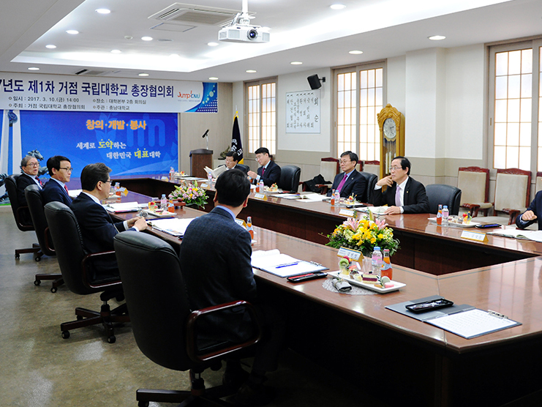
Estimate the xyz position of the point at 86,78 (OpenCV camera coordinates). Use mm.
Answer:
(-3700, -2506, 11043)

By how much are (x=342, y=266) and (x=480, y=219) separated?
3786 millimetres

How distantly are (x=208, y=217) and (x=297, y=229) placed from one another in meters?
3.16

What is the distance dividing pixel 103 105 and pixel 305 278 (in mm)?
9762

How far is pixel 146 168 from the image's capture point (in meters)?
12.0

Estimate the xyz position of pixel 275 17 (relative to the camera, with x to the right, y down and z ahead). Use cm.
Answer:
(5, -225, 655)

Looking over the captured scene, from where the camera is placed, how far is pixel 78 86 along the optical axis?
11017 millimetres

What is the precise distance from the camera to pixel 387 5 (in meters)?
6.06

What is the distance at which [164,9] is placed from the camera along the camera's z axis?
5.56 metres

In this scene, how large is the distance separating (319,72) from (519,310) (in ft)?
26.5

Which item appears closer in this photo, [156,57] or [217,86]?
[156,57]

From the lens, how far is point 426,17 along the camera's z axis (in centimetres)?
552

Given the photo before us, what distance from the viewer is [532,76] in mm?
6500

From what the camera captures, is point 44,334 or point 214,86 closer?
point 44,334

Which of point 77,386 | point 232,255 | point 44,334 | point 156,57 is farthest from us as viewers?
point 156,57

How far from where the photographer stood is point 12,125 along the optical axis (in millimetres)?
10529

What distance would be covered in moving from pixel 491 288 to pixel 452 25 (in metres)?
4.19

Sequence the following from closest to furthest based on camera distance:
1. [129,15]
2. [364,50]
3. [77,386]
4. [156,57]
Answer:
[77,386] → [129,15] → [364,50] → [156,57]

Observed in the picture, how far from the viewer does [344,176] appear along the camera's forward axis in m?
6.27

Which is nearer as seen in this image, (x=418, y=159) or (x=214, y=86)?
(x=418, y=159)

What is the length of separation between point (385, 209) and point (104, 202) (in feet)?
9.93

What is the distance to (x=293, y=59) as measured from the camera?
337 inches

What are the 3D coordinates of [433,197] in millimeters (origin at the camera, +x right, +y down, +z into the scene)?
(1503, -57, 4976)
